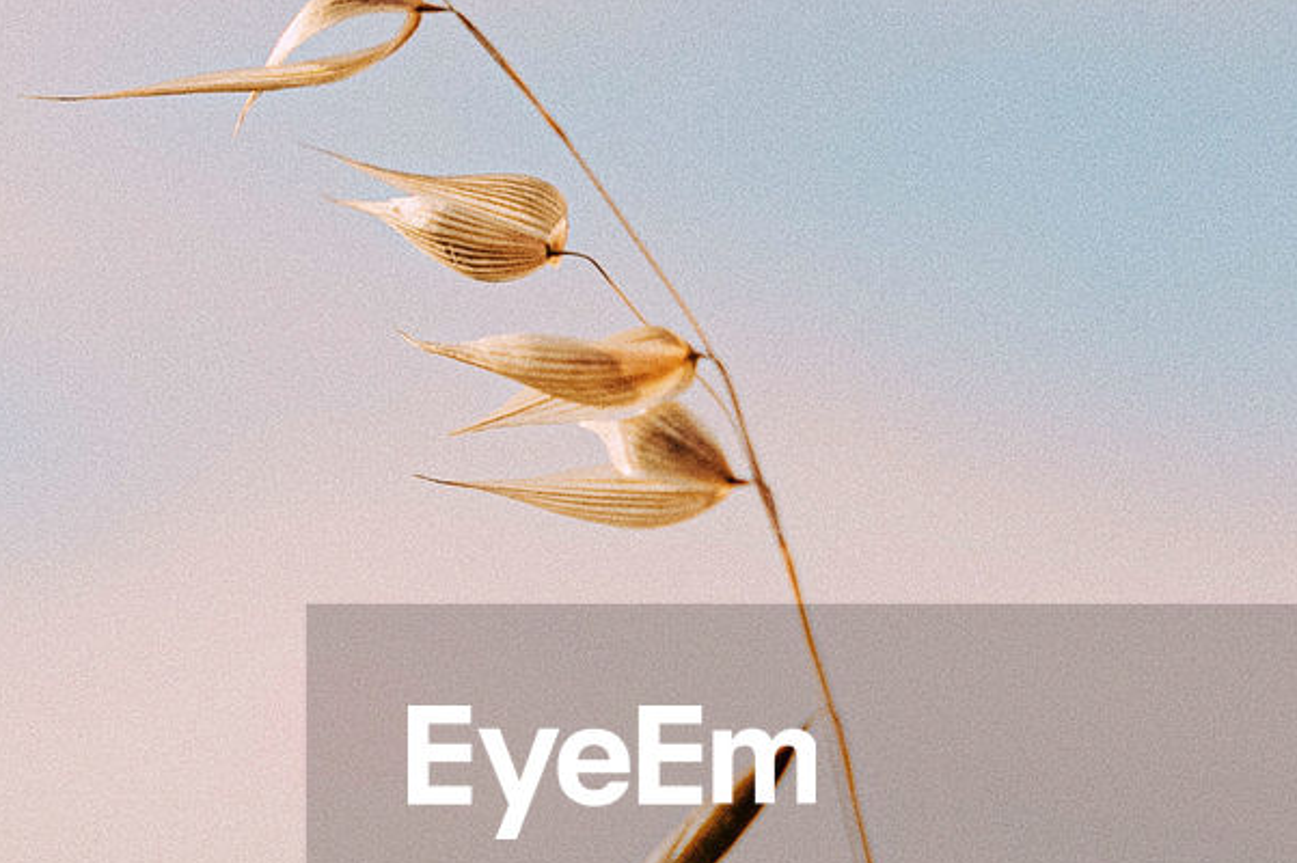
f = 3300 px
**Figure out the length of the golden seed pod near (298,35). I need it in cm.**
Probably 2.7cm.

